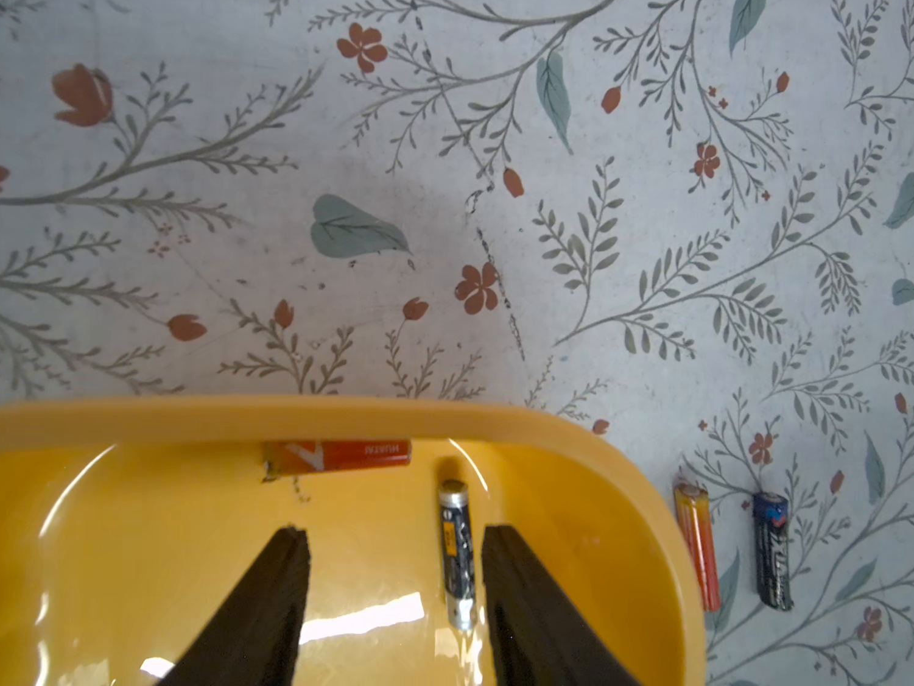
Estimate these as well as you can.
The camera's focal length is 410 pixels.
Check: the black battery @ (769, 504) lies to the left of the end effector? Answer in JSON.
=> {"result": false}
Distance, please: fingertips to the orange battery @ (692, 501). Report lengths in centimeters. Answer in JSON.
=> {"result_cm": 12.5}
how far forward along the gripper's pointing direction is the black battery @ (769, 504) relative to the finger tips
Report lengths in centimeters. Answer in JSON.
=> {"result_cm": 5.2}
